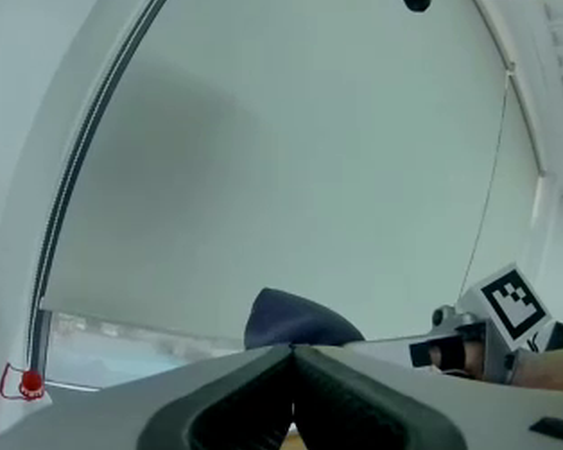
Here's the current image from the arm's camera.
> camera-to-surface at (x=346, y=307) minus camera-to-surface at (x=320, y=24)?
By about 20.9 centimeters.
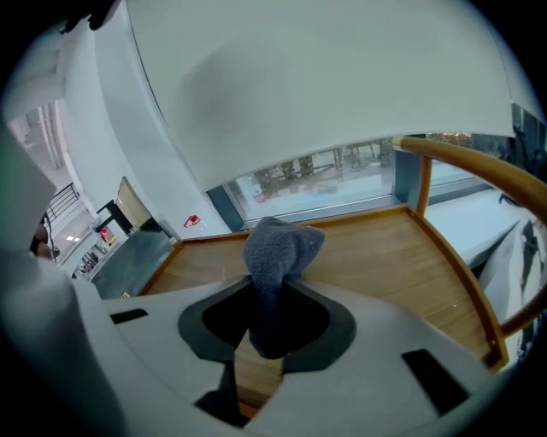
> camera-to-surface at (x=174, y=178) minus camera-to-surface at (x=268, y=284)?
By about 36.8 centimeters.
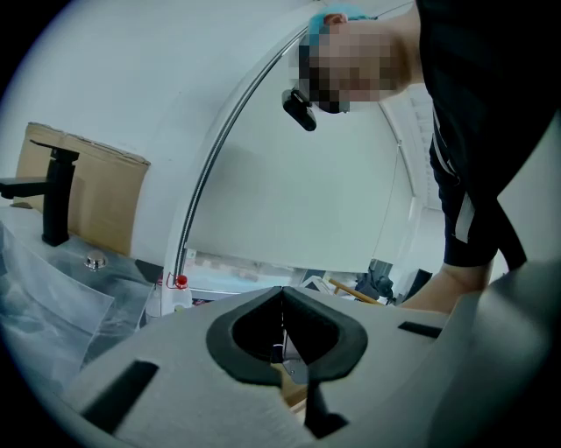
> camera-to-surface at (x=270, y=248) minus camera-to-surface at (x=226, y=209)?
By about 13.1 centimeters.
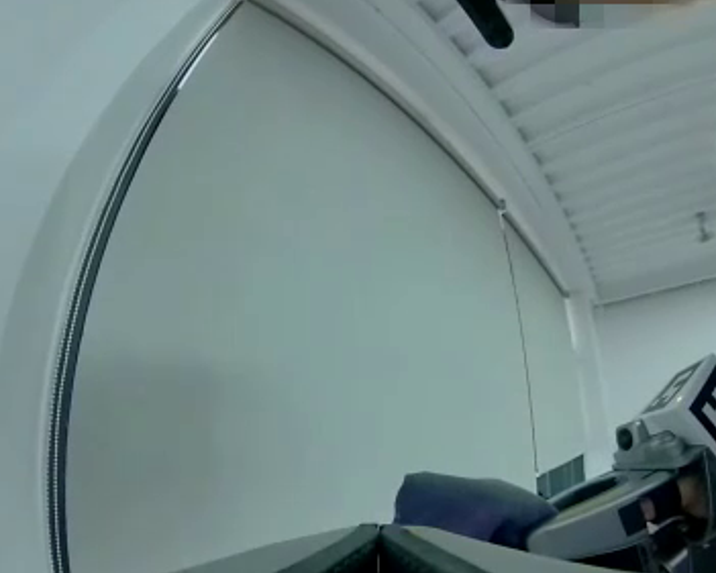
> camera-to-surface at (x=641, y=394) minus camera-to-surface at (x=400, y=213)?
By about 149.0 centimeters.
